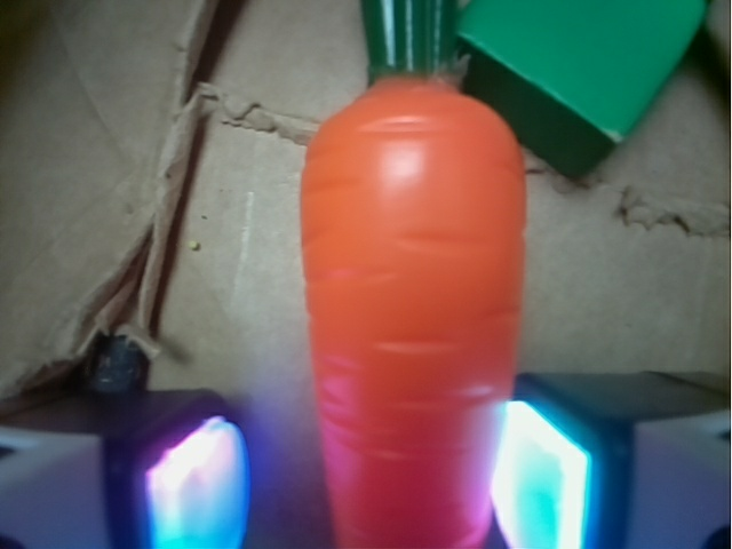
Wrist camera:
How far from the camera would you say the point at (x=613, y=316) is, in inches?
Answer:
Approximately 2.9 inches.
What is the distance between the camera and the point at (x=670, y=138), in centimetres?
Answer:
Approximately 7.2 centimetres.
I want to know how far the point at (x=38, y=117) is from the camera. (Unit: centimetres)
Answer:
Approximately 7.9 centimetres.
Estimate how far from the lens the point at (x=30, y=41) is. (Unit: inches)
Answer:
Approximately 3.1 inches.
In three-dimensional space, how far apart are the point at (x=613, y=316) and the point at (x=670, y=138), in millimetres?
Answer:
Approximately 39 millimetres.
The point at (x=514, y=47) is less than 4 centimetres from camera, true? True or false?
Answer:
False.
